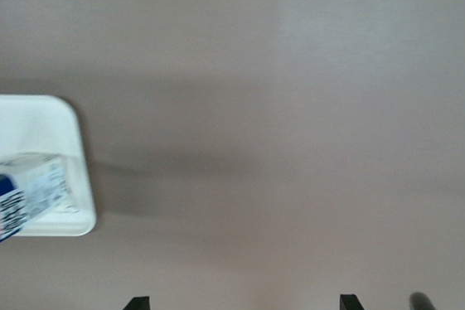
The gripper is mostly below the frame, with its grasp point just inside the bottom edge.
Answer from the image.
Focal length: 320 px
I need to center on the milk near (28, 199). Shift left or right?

left

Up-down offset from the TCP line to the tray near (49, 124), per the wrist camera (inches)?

4 up

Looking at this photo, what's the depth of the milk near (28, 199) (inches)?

16

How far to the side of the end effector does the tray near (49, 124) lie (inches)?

11 to the left

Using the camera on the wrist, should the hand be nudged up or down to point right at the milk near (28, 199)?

up

